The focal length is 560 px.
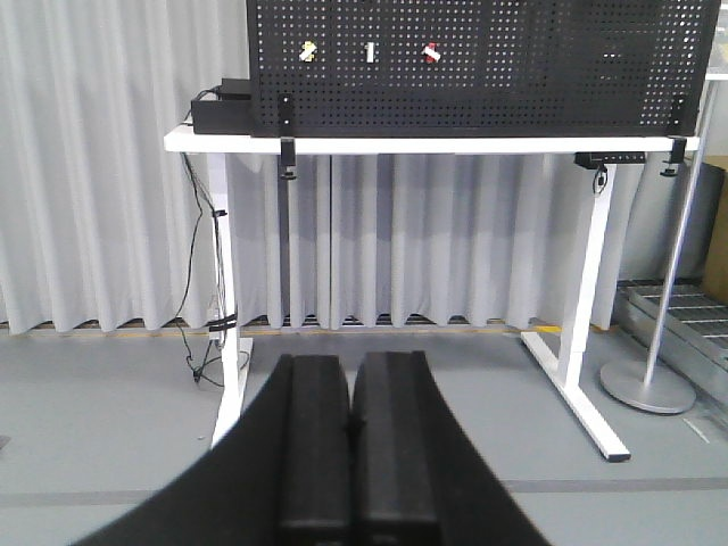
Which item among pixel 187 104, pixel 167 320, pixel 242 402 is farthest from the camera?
pixel 167 320

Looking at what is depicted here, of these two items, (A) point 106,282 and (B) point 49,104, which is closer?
(B) point 49,104

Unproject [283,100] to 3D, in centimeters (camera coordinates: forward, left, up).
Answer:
(117.2, 13.9, 31.0)

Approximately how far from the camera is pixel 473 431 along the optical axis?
5.220 ft

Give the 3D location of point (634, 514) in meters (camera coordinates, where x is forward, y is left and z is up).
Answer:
(1.320, -0.663, -0.622)

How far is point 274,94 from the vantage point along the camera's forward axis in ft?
3.838

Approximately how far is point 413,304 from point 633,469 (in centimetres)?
91.9

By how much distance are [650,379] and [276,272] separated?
4.195 feet

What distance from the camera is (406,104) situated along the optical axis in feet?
3.931

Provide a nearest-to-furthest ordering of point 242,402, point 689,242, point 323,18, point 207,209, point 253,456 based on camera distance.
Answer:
1. point 253,456
2. point 323,18
3. point 242,402
4. point 207,209
5. point 689,242

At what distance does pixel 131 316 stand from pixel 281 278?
0.592 metres

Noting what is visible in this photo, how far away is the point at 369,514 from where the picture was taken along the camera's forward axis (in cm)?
7.5

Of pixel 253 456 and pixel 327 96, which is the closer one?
pixel 253 456

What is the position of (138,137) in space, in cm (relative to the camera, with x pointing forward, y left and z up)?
(186.4, 70.2, 37.0)

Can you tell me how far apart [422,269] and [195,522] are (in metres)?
2.066

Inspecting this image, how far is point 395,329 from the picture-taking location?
2.139 m

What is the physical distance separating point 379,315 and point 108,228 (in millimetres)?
1031

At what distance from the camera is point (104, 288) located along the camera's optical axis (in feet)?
6.601

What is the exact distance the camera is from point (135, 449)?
1.492m

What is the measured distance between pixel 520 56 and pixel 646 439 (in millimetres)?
1119

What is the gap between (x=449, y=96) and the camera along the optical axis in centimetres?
120.0

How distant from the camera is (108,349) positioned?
1971 millimetres
